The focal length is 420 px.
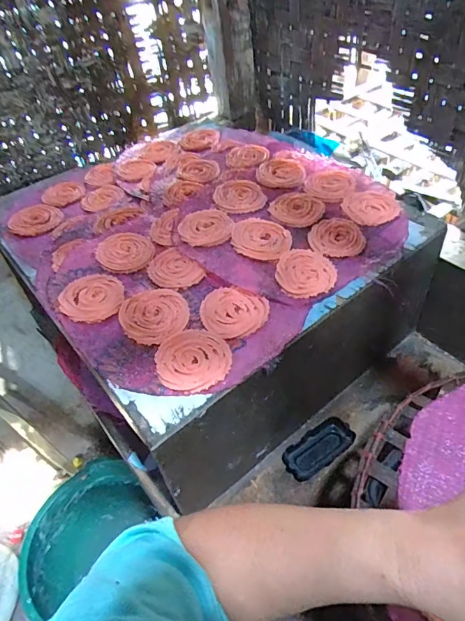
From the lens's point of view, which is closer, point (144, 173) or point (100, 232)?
point (100, 232)

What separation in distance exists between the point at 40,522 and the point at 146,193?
0.982m

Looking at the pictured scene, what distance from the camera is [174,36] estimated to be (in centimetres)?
101.4

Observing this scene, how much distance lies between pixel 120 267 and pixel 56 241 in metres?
0.142

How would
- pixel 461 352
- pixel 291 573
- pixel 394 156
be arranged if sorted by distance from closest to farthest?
pixel 291 573 < pixel 461 352 < pixel 394 156

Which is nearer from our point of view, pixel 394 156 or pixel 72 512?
pixel 394 156

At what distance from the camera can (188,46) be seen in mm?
1040

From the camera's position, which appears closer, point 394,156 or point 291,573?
point 291,573

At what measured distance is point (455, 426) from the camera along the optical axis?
446 mm

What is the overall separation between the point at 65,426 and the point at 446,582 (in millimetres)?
1402

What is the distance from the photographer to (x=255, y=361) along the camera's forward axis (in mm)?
488

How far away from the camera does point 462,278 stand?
69.9 centimetres

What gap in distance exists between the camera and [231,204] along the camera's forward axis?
2.201ft

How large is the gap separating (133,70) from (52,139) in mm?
253

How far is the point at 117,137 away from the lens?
106.6 cm

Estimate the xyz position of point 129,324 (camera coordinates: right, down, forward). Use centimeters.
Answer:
(-12.8, 1.8, 52.5)

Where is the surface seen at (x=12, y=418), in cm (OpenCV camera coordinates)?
(-62.8, 30.9, 121.3)

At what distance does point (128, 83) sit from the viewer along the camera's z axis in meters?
1.017

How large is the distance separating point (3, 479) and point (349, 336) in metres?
1.227

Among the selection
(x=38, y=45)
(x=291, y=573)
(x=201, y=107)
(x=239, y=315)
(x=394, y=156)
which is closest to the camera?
(x=291, y=573)

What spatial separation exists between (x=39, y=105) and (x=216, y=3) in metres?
0.452

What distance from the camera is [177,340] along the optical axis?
0.510m

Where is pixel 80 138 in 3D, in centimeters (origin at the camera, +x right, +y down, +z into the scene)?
(-36.2, -41.0, 101.0)
